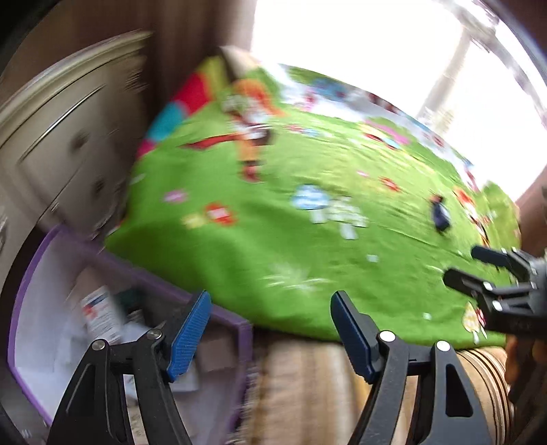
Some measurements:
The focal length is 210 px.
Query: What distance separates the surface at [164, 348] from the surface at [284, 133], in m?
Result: about 0.363 m
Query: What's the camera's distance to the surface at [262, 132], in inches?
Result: about 13.1 in
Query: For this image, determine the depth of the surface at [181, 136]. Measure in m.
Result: about 0.241 m
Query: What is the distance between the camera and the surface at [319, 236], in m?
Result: about 0.232 m
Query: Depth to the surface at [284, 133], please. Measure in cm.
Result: about 34.2 cm
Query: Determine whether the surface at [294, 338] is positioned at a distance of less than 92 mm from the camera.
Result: no
